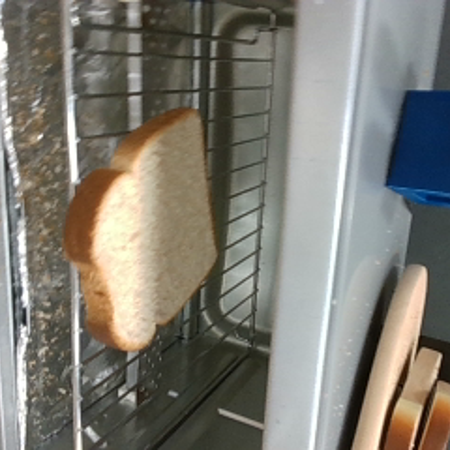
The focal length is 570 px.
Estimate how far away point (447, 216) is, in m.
0.530
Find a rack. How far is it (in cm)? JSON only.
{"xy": [246, 169], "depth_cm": 45.7}
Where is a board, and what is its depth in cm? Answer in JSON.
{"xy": [396, 366], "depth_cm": 30.8}
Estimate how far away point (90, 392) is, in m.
0.386
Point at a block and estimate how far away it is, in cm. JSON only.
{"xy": [443, 147], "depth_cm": 27.5}
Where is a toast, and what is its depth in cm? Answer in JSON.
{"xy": [143, 225], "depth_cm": 27.4}
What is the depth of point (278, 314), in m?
0.245
